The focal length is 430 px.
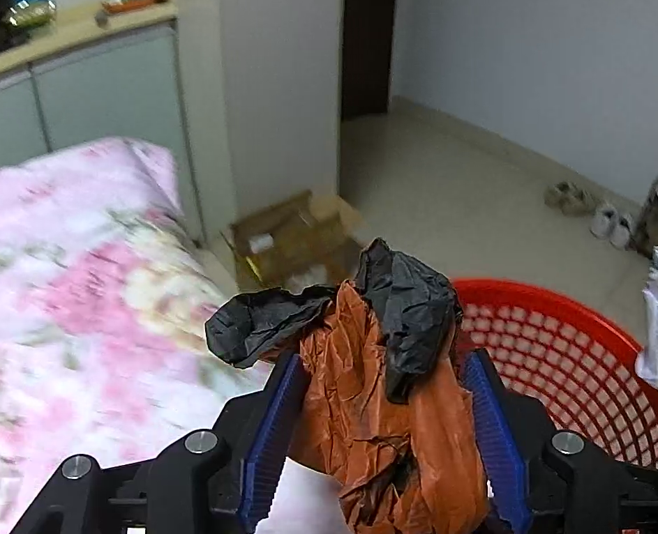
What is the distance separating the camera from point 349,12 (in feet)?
6.079

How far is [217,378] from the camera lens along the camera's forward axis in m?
0.194

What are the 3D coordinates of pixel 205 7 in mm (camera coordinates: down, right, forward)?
(-537, -275, 758)

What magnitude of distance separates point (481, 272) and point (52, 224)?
3.933 feet

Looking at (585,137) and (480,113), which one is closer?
(585,137)

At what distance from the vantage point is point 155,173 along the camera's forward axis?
1.423 ft

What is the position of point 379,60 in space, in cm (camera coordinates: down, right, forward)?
(-111.5, 25.3, 212.2)

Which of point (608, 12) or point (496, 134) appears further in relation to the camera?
point (496, 134)

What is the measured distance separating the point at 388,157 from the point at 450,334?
1.852 meters

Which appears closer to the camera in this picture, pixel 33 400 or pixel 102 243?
pixel 33 400

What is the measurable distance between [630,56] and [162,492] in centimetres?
183.1

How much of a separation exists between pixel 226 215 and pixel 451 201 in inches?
34.99

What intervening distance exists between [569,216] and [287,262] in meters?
1.174

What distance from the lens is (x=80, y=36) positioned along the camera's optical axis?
0.774 metres

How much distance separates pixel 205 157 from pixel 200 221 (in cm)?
28.9

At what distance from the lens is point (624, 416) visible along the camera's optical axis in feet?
0.724

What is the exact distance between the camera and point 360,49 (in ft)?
6.632

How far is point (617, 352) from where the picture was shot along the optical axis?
22.9 centimetres

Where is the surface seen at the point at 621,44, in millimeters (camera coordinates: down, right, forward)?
(-864, 1097, 1204)

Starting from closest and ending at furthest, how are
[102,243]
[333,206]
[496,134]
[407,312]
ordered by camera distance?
[407,312]
[102,243]
[333,206]
[496,134]

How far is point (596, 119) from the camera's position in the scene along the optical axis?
4.762 feet

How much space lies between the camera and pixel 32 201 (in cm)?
32.8

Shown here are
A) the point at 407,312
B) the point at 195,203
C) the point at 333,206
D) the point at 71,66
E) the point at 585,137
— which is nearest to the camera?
the point at 407,312
